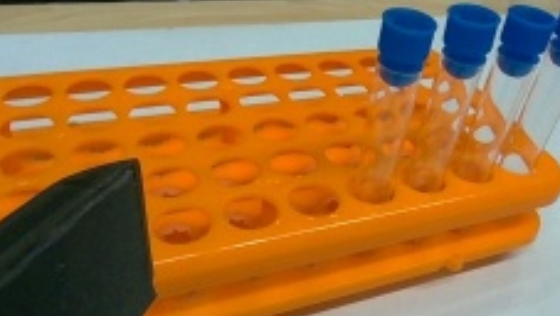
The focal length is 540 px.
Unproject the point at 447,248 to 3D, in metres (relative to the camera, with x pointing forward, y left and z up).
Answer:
(0.207, -0.067, -0.036)

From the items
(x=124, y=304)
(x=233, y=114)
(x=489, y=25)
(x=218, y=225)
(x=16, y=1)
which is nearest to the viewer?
(x=124, y=304)

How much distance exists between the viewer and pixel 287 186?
0.193m

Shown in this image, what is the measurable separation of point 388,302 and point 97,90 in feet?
0.509

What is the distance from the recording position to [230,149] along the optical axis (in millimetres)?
210

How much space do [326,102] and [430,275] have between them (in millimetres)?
89

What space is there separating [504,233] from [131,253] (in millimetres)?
173

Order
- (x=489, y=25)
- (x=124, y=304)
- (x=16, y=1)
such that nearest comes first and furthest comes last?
(x=124, y=304) → (x=489, y=25) → (x=16, y=1)

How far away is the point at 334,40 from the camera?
0.403m

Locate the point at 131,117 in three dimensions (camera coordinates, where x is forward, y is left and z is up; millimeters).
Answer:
(227, 59, 16)

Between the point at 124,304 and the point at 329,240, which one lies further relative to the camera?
the point at 329,240

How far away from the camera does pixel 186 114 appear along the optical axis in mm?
226

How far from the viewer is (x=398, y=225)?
0.187 meters

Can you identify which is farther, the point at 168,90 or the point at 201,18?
the point at 201,18

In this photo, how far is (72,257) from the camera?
0.242 ft

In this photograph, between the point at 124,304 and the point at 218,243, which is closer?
the point at 124,304

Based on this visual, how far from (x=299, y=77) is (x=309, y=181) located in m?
0.092

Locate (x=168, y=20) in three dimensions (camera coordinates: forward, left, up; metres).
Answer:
(0.454, 0.088, 0.112)

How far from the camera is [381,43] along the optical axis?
15.5cm

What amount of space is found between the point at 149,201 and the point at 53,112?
6.7cm

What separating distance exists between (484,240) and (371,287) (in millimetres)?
53

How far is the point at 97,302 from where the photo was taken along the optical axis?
79mm

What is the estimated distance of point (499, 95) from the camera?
179 mm
